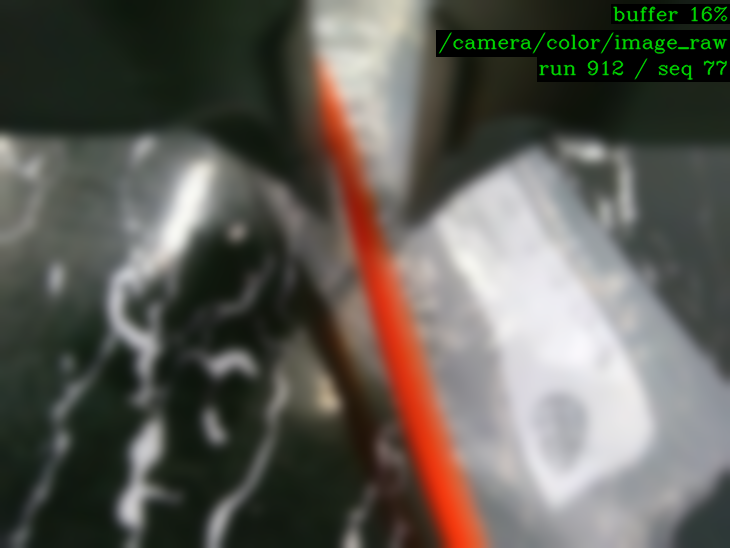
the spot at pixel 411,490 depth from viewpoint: 15.5 cm
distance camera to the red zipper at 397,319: 13.8 cm
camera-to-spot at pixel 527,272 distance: 20.2 cm
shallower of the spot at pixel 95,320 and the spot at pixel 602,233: The spot at pixel 95,320
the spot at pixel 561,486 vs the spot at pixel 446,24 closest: The spot at pixel 446,24
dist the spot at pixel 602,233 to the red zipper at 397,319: 14.8 cm
